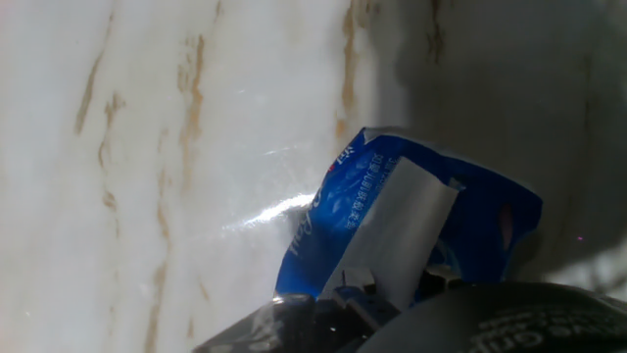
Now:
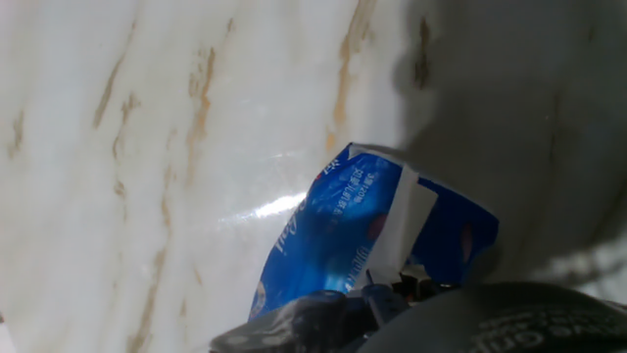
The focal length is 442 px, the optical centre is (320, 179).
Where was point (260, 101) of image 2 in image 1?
[258, 90]
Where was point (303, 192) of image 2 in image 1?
[315, 187]
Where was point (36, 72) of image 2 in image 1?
[8, 77]
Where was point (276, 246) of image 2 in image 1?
[290, 250]
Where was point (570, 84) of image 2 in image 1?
[600, 45]
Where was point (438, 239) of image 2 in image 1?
[474, 226]
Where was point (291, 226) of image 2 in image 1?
[305, 226]
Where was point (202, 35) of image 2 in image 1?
[188, 22]
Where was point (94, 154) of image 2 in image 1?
[78, 164]
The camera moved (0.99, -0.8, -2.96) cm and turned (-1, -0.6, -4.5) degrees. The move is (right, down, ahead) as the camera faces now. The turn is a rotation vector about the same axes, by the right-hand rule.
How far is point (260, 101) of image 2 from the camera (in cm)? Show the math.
In image 1: (258, 90)
Lens distortion: small
Corrected for the turn = (258, 90) rotated by (1, 0.6, 4.5) degrees = (270, 78)
Disparity in y = 78 - 101 = -23 px
Pixels from centre = 78 - 179 = -101 px
Depth = (focal length * move down - pixels from centre * move ahead) / disparity = (442 * (-0.8) - (-101) * (-2.96)) / (-23) = (-353.6 - 298.96) / (-23) = -652.56 / (-23) = 28.4 cm
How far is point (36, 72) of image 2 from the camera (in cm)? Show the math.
In image 1: (8, 77)
Lens distortion: small
Corrected for the turn = (8, 77) rotated by (1, 0.6, 4.5) degrees = (23, 46)
Disparity in y = 46 - 72 = -26 px
Pixels from centre = 46 - 179 = -133 px
Depth = (focal length * move down - pixels from centre * move ahead) / disparity = (442 * (-0.8) - (-133) * (-2.96)) / (-26) = (-353.6 - 393.68) / (-26) = -747.28 / (-26) = 28.7 cm
